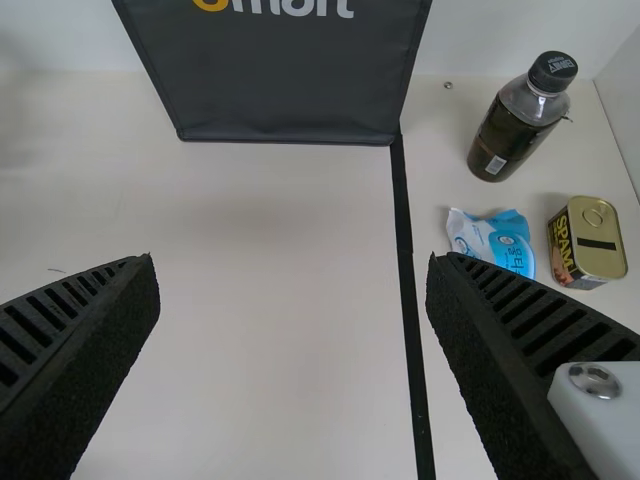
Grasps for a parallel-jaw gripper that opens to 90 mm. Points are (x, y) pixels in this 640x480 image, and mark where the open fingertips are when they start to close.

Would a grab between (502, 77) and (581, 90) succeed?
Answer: Yes

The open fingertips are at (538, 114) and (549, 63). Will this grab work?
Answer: Yes

